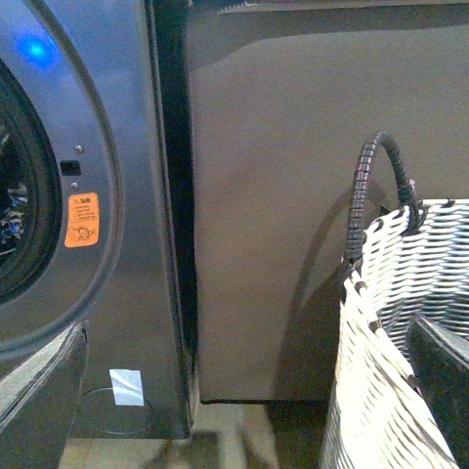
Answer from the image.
**Question:** 0.1m forward along the gripper axis — would that still leave it short of the dark handle at <381, 187>?
Options: Yes | No
**Answer:** Yes

**Question:** How distant is the woven basket at <440, 283> from the gripper fingertips?
Options: 0.413m | 0.707m
**Answer:** 0.413m

**Question:** Tell me the sideways distance I'd have to cover to line up with the dark handle at <381, 187>.
Options: right by 0.165m | left by 0.165m
**Answer:** right by 0.165m

